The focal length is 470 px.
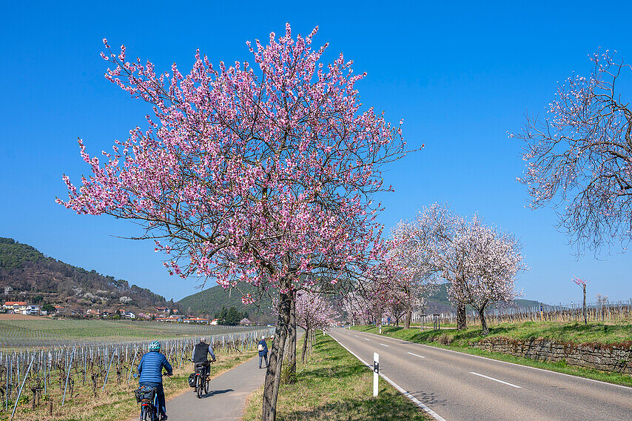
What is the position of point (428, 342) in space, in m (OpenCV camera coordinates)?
(10.02, 11.79, 40.97)

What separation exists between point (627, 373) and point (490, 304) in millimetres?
21956

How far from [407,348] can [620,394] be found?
22.6 meters

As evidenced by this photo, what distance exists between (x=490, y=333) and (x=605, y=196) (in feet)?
54.7

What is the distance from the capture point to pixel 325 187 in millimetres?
7940

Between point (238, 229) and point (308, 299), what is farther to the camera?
point (308, 299)

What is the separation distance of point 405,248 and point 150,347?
659cm

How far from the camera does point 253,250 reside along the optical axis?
7.16 metres

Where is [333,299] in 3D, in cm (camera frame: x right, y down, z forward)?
(42, 212, 1109)

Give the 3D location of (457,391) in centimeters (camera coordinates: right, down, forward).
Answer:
(423, 539, 1359)

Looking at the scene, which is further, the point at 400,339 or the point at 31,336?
the point at 31,336

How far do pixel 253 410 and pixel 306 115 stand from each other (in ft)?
29.9

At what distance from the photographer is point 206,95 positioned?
7.70 metres

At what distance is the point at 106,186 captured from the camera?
695 cm

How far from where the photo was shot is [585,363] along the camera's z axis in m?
18.1

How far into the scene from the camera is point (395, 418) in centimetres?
1049

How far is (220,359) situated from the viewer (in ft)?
123

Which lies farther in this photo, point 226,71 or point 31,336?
point 31,336

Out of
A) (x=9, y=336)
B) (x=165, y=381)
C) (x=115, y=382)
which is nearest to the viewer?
(x=165, y=381)

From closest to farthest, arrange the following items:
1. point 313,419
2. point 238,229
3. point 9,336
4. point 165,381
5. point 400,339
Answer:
1. point 238,229
2. point 313,419
3. point 165,381
4. point 400,339
5. point 9,336

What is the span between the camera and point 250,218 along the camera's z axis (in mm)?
7011

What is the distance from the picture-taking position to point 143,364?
35.9ft

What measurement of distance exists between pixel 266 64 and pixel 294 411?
9001 mm
